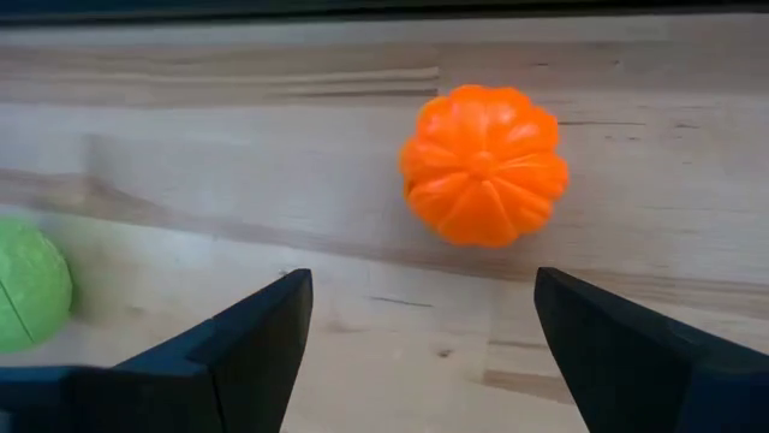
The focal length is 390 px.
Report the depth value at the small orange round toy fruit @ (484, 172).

About 11.1 cm from the camera.

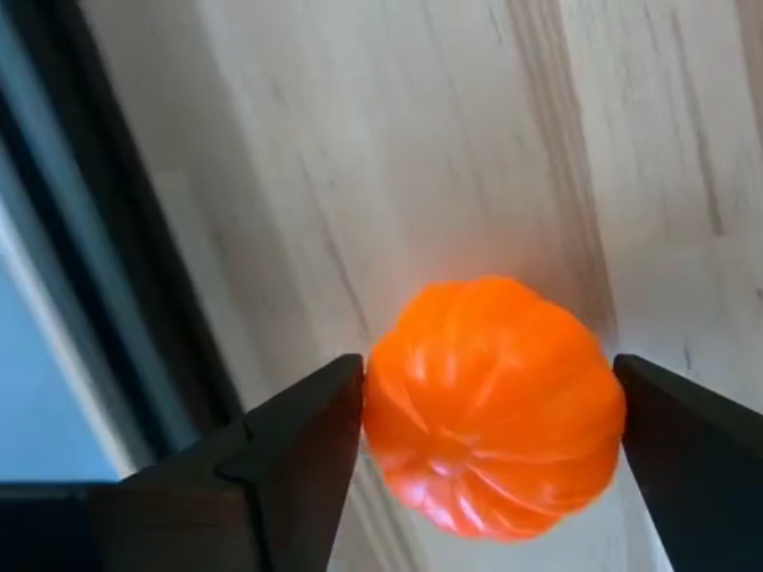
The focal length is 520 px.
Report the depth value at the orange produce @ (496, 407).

About 8.6 cm from the camera.

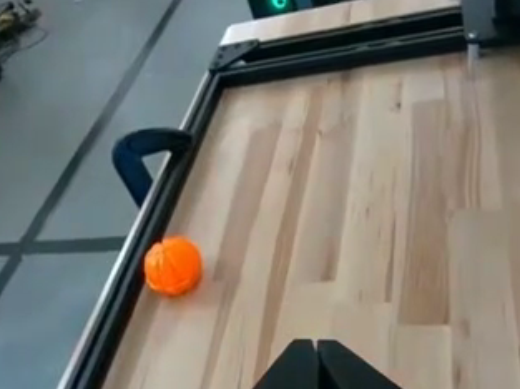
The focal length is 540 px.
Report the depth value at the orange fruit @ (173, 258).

About 46.8 cm from the camera.

